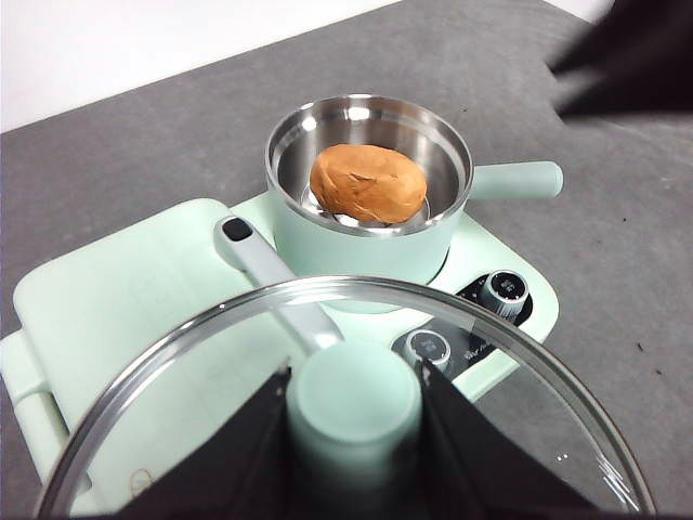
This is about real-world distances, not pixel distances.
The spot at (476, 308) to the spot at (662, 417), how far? 33.0 centimetres
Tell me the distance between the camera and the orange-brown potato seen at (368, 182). 35.1 centimetres
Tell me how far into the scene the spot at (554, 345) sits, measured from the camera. 43.9 centimetres
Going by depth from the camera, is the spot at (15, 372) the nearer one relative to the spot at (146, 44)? yes
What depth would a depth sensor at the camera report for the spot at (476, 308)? 17.0 centimetres
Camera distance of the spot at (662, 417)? 40.1 centimetres
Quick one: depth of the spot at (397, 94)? 67.8 centimetres
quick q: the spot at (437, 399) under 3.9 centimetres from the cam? no
